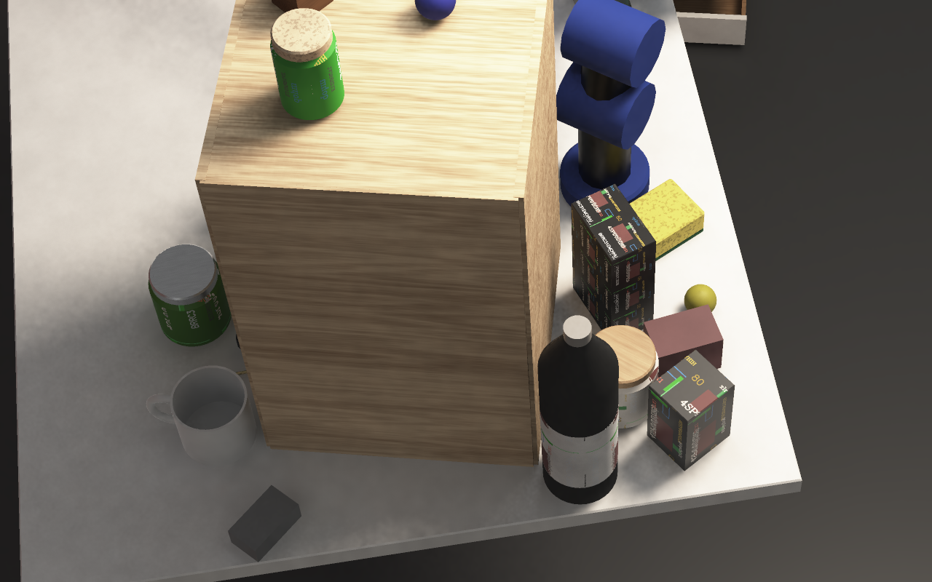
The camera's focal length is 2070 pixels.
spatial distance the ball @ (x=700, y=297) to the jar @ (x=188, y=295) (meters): 0.6
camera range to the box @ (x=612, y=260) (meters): 2.4
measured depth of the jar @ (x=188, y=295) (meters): 2.5
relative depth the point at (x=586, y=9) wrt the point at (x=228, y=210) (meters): 0.4
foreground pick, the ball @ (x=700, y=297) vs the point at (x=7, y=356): ball @ (x=700, y=297)
